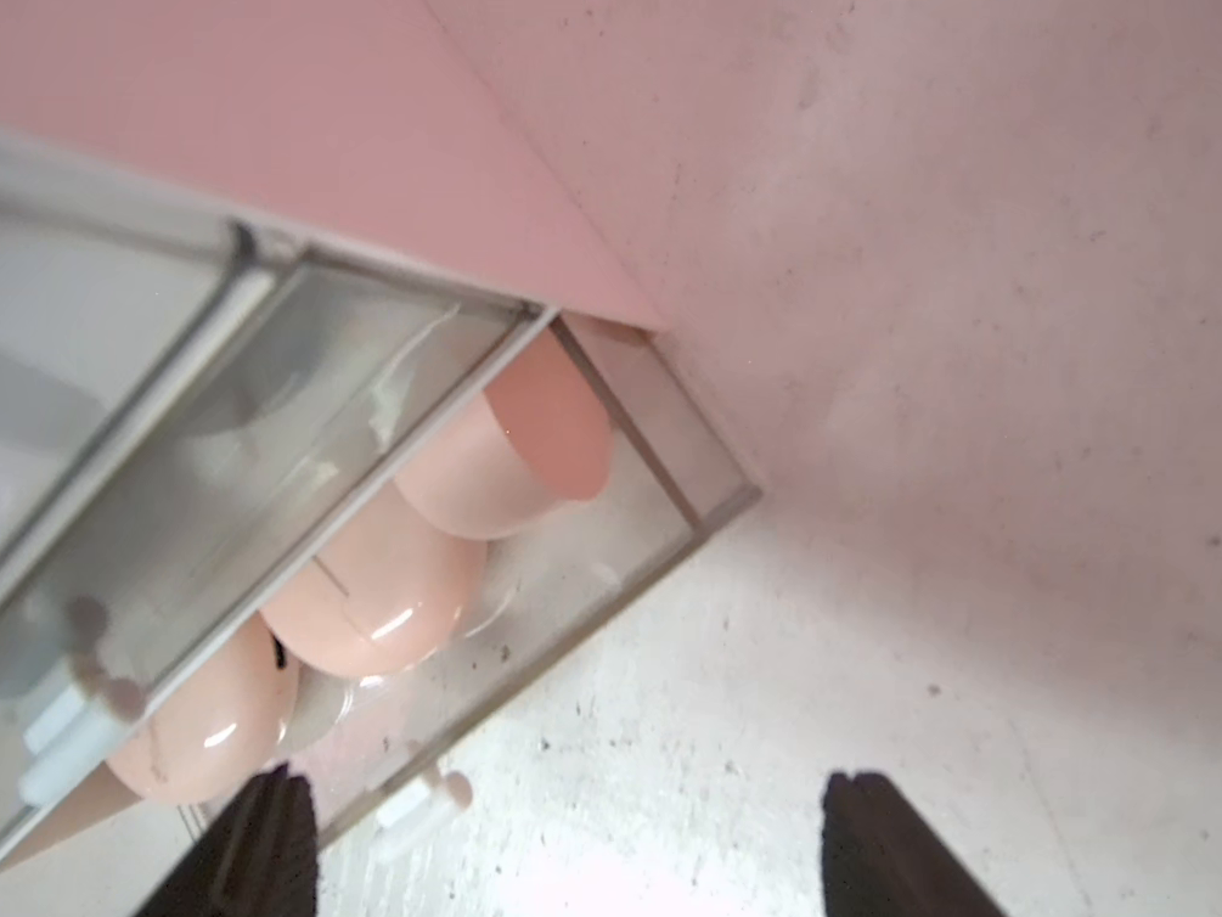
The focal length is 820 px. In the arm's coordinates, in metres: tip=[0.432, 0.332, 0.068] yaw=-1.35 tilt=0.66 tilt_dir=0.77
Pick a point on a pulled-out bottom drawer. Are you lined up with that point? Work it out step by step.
Pulled-out bottom drawer: at (598, 617)
Going straight down, the gripper lands at: (708, 692)
Offset right in the picture ≈ -0.021 m
Offset up in the picture ≈ 0.011 m
Picture right, in the arm's axes = (cos(yaw), sin(yaw)) = (cos(-1.35), sin(-1.35)) = (0.219, -0.976)
Picture up, in the arm's axes = (-sin(yaw), cos(yaw)) = (0.976, 0.219)
Move = offset right × picture right + offset up × picture up = -0.021 × (0.219, -0.976) + 0.011 × (0.976, 0.219) = (0.006, 0.023) m
New position = tip + move = (0.432, 0.332) + (0.006, 0.023) = (0.438, 0.355) m
Distance to move = √(0.006² + 0.023²) = 0.024 m
Lined up (within 0.02 m)? 0.024 ≥ 0.02, so no
